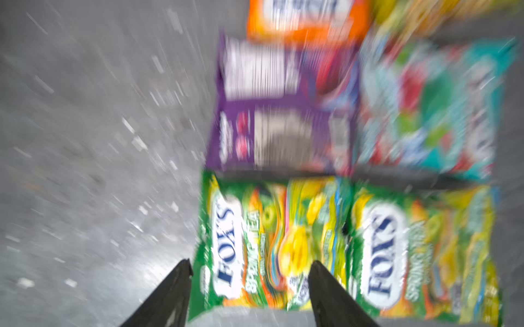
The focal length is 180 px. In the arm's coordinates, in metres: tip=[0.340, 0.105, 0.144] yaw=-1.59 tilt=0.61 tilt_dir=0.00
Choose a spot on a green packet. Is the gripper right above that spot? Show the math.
Green packet: at (271, 226)
Where the gripper would land: (254, 234)
Gap right in the image ~ 0.016 m
Gap up in the image ~ 0.006 m
Image right, in the arm's axes = (cos(yaw), sin(yaw)) = (cos(-1.59), sin(-1.59)) = (-0.019, -1.000)
Image up, in the arm's axes = (-sin(yaw), cos(yaw)) = (1.000, -0.019)
Move = gap right * image right + gap up * image up = 0.016 * (-0.019, -1.000) + 0.006 * (1.000, -0.019) = (0.006, -0.016) m
New position = tip + move = (0.340, 0.105) + (0.006, -0.016) = (0.346, 0.089) m
Distance to move = sqrt(0.006**2 + (-0.016)**2) = 0.017 m
Lined up (within 0.02 m)? 0.017 < 0.02, so yes
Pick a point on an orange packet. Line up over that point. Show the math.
Orange packet: at (297, 22)
Where the gripper would land: (254, 234)
Gap right in the image ~ 0.043 m
Gap up in the image ~ 0.200 m
Image right, in the arm's axes = (cos(yaw), sin(yaw)) = (cos(-1.59), sin(-1.59)) = (-0.019, -1.000)
Image up, in the arm's axes = (-sin(yaw), cos(yaw)) = (1.000, -0.019)
Move = gap right * image right + gap up * image up = 0.043 * (-0.019, -1.000) + 0.200 * (1.000, -0.019) = (0.199, -0.047) m
New position = tip + move = (0.340, 0.105) + (0.199, -0.047) = (0.539, 0.058) m
Distance to move = sqrt(0.199**2 + (-0.047)**2) = 0.204 m
Already lined up (within 0.02 m)? 0.204 >= 0.02, so no
